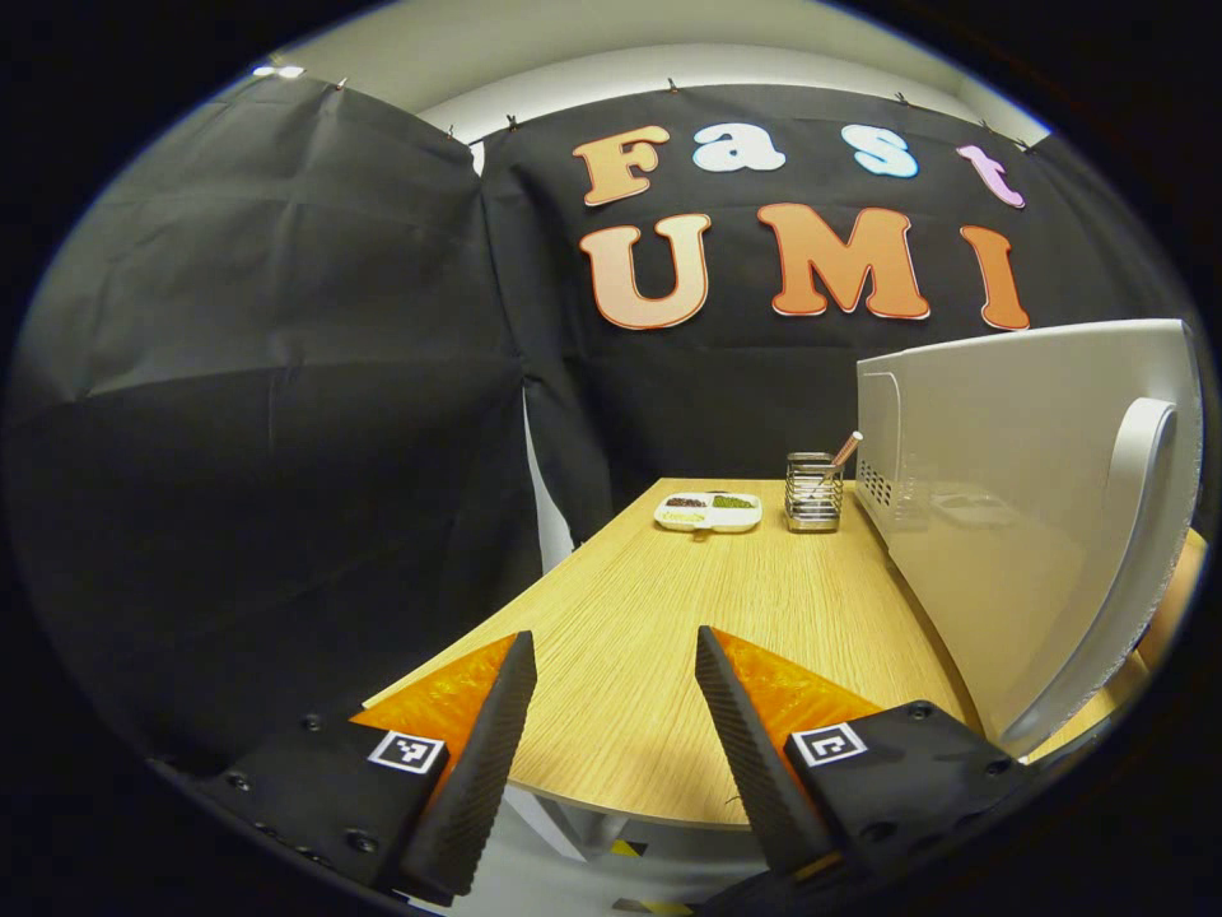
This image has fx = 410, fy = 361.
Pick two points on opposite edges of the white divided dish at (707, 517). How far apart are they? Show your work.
True span ≈ 16.7 cm
Opposite edges: (656, 510), (761, 513)
Apparent span = √((761 − 656)² + (513 − 510)²) = 105 px
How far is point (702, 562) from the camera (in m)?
0.455
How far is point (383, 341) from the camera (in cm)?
64.0
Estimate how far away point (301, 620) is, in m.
0.476
